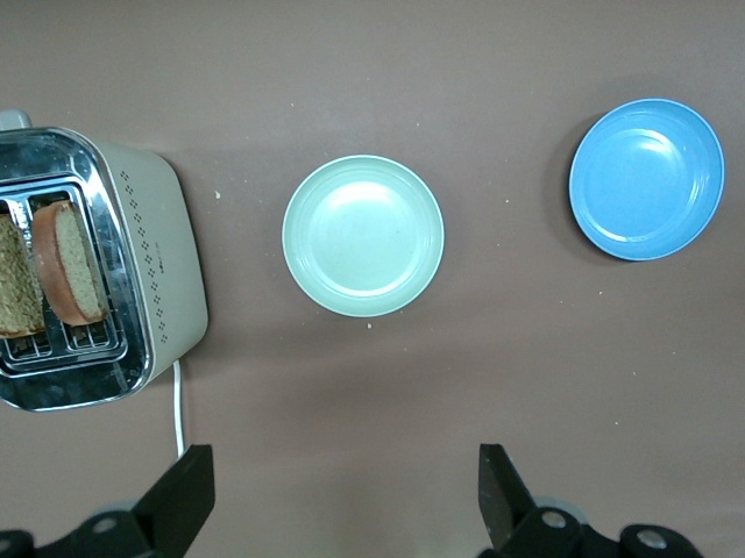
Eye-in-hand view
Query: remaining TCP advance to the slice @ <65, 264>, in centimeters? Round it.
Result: 19
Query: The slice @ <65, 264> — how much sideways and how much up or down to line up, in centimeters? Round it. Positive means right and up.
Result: [-24, +6]
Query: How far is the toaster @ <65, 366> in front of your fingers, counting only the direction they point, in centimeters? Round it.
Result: 24
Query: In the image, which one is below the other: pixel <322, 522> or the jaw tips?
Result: pixel <322, 522>
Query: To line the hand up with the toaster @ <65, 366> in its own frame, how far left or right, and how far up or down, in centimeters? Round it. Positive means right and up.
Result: [-27, -3]
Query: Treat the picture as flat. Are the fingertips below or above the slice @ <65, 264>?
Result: below
